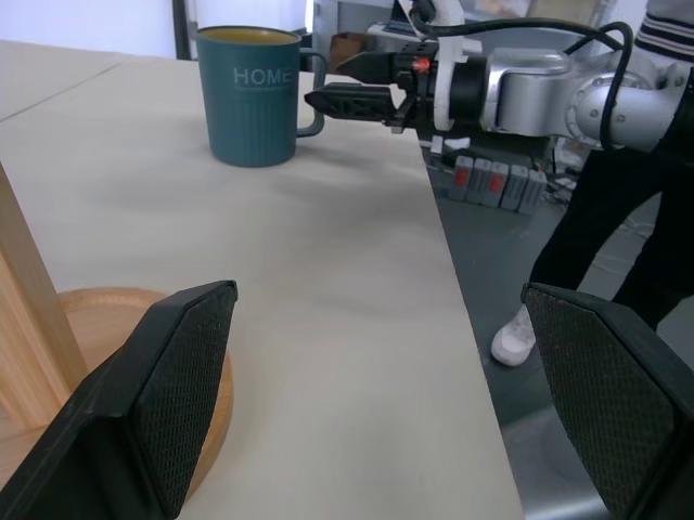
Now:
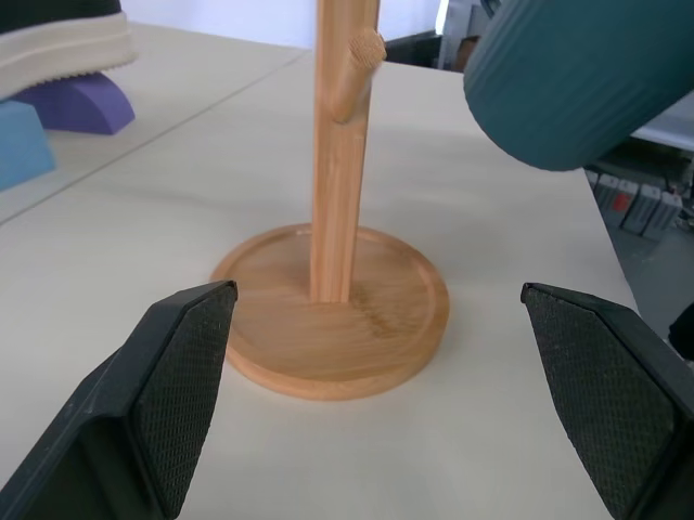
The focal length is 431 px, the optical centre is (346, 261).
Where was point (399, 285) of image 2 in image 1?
hidden
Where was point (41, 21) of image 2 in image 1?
out of view
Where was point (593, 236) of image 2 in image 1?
[435, 248]
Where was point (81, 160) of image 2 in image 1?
out of view
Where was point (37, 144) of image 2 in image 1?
out of view
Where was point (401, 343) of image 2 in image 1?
hidden
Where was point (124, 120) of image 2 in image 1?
out of view
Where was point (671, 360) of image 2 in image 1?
on the gripper
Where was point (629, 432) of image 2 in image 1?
on the gripper
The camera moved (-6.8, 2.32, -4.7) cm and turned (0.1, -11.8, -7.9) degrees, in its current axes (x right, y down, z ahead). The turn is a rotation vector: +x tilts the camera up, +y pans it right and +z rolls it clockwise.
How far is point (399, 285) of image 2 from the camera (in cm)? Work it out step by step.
Match in image 1: hidden, so can't triangulate
Depth by eye ≈ 23.6 cm
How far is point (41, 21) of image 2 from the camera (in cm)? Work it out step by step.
Match in image 1: out of view, so can't triangulate
Depth by eye ≈ 32.1 cm
